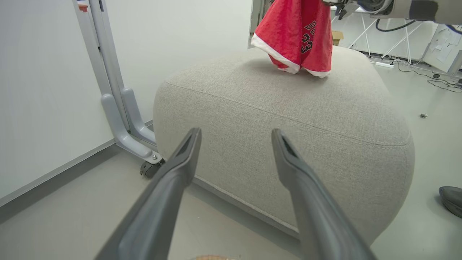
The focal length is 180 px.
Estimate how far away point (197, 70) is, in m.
0.43
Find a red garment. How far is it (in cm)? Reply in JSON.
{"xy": [296, 35], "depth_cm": 34.1}
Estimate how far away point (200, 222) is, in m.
0.46
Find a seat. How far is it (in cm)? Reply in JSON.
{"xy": [288, 108], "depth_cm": 30.7}
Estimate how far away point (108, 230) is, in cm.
42.2
